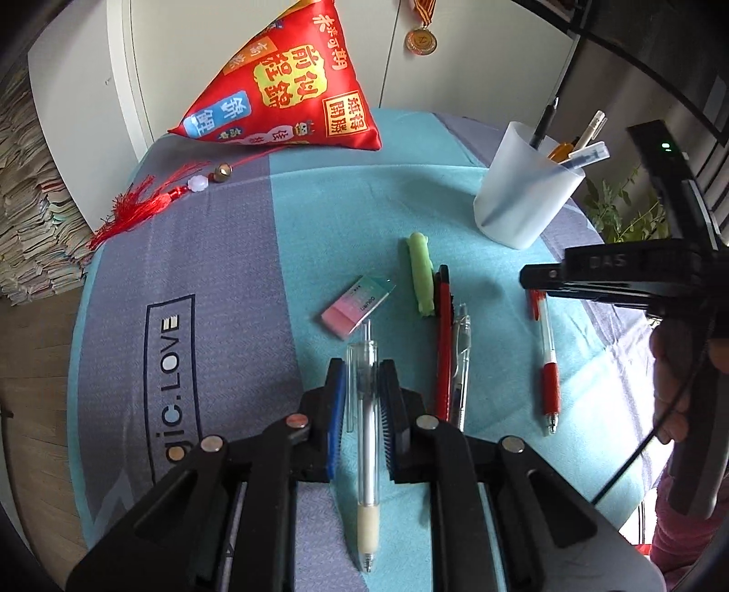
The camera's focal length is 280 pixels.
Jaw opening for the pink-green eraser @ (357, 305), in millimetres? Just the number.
21
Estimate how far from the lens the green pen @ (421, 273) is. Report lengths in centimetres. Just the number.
18.5
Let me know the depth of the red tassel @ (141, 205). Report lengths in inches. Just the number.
7.2
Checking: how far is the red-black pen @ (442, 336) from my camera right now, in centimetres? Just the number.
16.1
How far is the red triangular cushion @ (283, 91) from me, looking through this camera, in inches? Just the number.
7.1
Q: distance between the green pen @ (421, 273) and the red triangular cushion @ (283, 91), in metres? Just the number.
0.190
